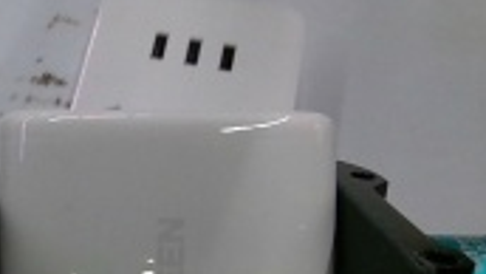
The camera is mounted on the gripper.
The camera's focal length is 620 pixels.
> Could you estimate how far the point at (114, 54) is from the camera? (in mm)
I'd say 250 mm.
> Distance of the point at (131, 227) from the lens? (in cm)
It's roughly 7.1 cm from the lens.
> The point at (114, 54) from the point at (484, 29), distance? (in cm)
Approximately 17.3 cm.
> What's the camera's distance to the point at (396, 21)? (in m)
It's 0.313 m away.
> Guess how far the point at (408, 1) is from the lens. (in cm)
Roughly 31.9 cm.
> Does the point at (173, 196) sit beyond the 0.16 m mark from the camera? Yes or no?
No.
